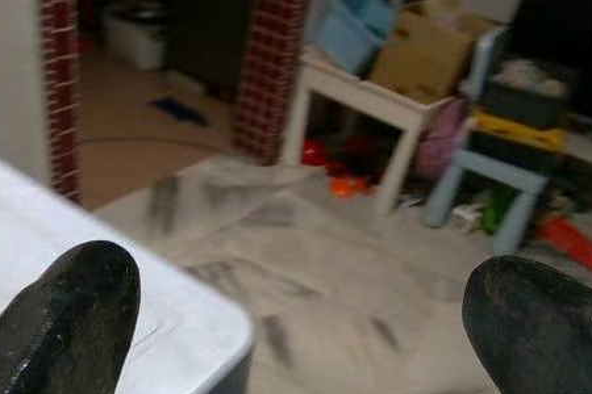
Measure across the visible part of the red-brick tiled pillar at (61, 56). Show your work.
Physical size: about 6.5 cm
Edge pixels: (43, 58), (77, 56)
Size in the image = sqrt((77 - 43)^2 + (58 - 56)^2) = 34 px
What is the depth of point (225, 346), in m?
0.238
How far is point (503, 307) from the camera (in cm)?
8.9
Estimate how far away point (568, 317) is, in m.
0.074
